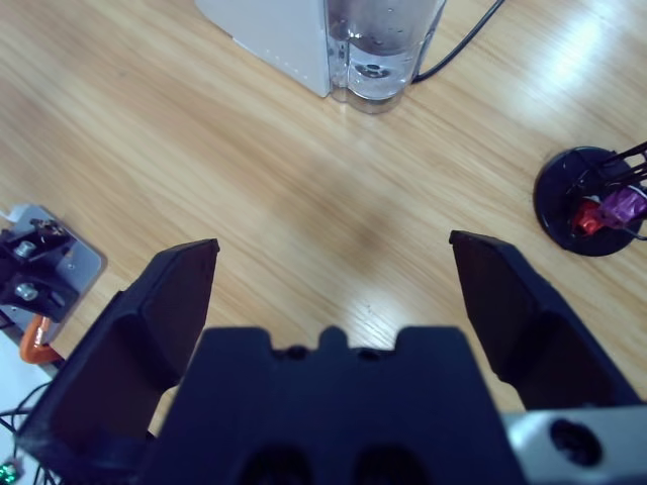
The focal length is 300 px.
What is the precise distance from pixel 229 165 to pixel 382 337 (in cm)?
23.8

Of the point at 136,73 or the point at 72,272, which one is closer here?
the point at 72,272

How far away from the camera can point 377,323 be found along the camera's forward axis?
0.977 feet

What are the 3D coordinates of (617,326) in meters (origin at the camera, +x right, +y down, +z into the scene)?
(0.281, 0.070, 0.289)

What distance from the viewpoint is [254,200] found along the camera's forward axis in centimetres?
31.2

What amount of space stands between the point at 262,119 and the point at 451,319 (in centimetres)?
28.4

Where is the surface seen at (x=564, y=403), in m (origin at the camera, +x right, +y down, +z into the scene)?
(0.053, 0.034, 0.067)

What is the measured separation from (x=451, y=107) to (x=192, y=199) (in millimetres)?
287

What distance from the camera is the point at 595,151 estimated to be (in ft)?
0.961

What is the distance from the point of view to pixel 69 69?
13.10 inches

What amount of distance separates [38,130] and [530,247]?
0.546 metres

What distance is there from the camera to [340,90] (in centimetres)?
30.1

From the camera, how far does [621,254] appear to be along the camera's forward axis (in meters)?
0.294

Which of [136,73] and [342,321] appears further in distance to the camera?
[136,73]

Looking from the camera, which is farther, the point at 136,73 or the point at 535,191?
the point at 136,73

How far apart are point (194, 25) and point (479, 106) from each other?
0.325 metres

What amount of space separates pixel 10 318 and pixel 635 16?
76.5 centimetres

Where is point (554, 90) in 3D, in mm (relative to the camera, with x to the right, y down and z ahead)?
(234, -175, 310)

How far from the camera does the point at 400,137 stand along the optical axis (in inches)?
12.31

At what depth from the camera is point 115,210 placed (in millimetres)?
316

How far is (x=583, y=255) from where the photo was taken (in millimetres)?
296
